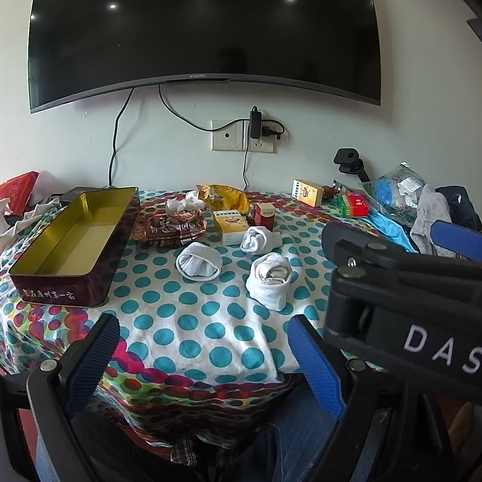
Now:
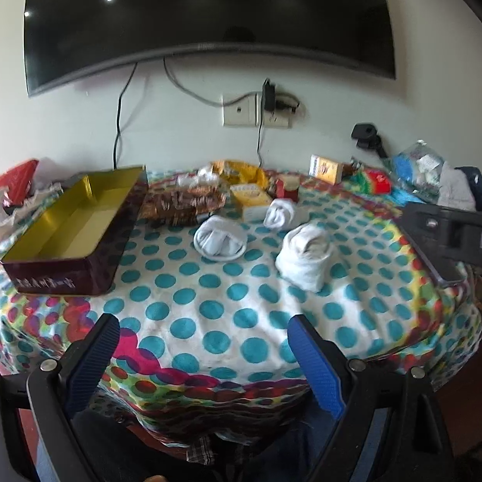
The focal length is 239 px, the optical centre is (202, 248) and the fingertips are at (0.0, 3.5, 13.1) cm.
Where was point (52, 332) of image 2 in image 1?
[54, 336]
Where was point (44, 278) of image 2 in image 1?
[47, 290]
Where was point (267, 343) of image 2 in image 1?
[231, 352]
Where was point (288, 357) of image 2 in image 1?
[247, 364]
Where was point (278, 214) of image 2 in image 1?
[252, 240]
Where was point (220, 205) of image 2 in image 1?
[201, 230]
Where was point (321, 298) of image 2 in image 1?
[283, 316]
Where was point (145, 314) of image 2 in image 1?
[133, 324]
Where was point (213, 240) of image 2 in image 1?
[192, 264]
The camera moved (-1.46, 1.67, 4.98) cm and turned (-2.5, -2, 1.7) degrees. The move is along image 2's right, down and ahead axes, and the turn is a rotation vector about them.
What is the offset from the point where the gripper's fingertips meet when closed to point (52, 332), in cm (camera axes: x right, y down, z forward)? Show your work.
In image 1: (54, 336)
Lens distortion: too large to triangulate
Depth by eye ≈ 20.8 cm
Right of the camera ≈ -16.2 cm
Down from the camera ≈ 9.1 cm
Offset = (right, down, depth) - fingertips = (-16.2, 9.1, 20.8) - (0.0, 3.5, 13.1) = (-16.2, 5.6, 7.7) cm
Between the fingers? no
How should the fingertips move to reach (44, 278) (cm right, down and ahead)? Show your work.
In image 1: (47, 290)
Lens distortion: too large to triangulate
Depth by eye ≈ 23.4 cm
Right of the camera ≈ -18.6 cm
Down from the camera ≈ 3.5 cm
Offset = (right, down, depth) - fingertips = (-18.6, 3.5, 23.4) - (0.0, 3.5, 13.1) = (-18.6, 0.0, 10.3) cm
Between the fingers? no
